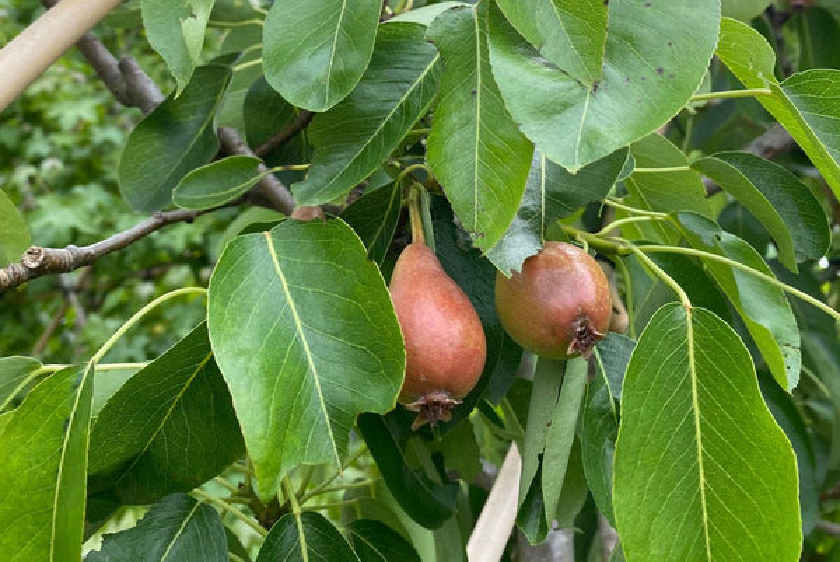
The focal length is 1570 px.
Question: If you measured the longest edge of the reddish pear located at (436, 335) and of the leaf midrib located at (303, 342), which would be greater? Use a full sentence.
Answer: Between the reddish pear located at (436, 335) and the leaf midrib located at (303, 342), the physically larger object is the leaf midrib.

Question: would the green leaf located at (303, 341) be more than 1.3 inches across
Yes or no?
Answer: Yes.

